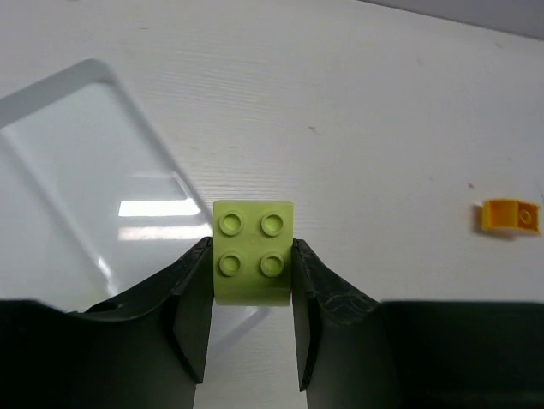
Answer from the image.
What depth does the camera see the surface at (x=455, y=110) at in inches? Roughly is fine. Number only. 16
Tell me which of the surface at (x=337, y=160) and the surface at (x=498, y=176) is more distant from the lens. surface at (x=498, y=176)
Is the surface at (x=514, y=320) at a shallower depth than the surface at (x=74, y=119)? Reply YES or NO. YES
Between the surface at (x=74, y=119) and the surface at (x=337, y=160), what's the distance in inches? Roughly is fine. Number only. 10
The surface at (x=414, y=101) closer than 10 inches to the lens? Reply YES or NO. NO
From where this photo was taken, how far away is the surface at (x=250, y=337) in inches? Roughly is fine. Number only. 12
Using depth, how far is the surface at (x=455, y=110) from the surface at (x=414, y=101) in inches? Roughly is fine. Number only. 2
Not the pixel distance, the real one: how far is the surface at (x=514, y=320) from the surface at (x=498, y=176) in inches? Roughly is fine. Number only. 18
